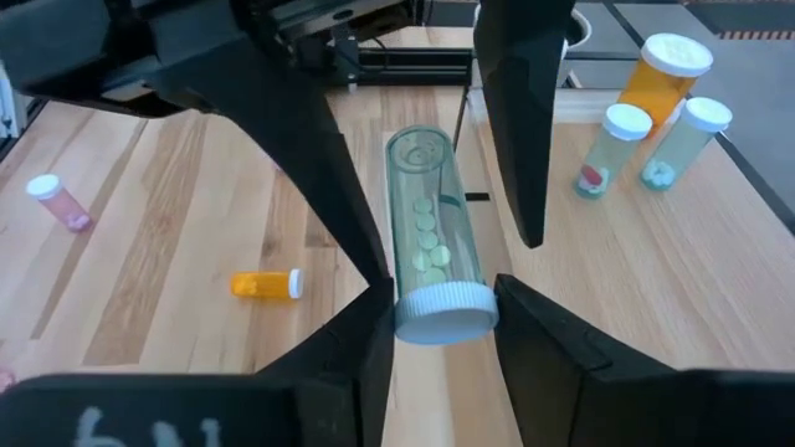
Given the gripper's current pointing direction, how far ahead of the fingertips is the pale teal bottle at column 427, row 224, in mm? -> 12 mm
